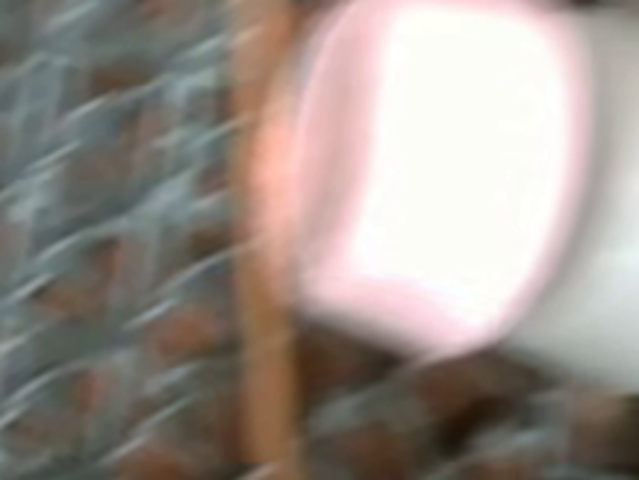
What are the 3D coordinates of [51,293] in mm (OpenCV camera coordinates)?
(-101, 21, 398)

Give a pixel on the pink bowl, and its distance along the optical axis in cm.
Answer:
(425, 166), 25.0 cm

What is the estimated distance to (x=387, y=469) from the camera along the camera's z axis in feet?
1.21

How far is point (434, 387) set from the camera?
0.36m

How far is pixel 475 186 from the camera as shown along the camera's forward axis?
0.816ft

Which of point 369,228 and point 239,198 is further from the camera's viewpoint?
point 239,198

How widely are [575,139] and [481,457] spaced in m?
0.16

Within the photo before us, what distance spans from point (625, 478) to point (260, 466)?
139mm

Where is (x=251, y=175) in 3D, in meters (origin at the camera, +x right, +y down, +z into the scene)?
(-0.024, -0.025, 0.373)

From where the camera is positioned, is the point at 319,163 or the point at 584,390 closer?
the point at 319,163

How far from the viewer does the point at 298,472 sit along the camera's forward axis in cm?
37.4

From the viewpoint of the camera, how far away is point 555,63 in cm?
24.7

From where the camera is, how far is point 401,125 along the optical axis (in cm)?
25.0

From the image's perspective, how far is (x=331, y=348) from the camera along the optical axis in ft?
1.22

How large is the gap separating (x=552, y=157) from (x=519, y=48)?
0.100 feet

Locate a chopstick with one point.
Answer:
(263, 240)

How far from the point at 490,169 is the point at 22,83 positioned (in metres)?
0.22

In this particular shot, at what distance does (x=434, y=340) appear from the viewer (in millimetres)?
272
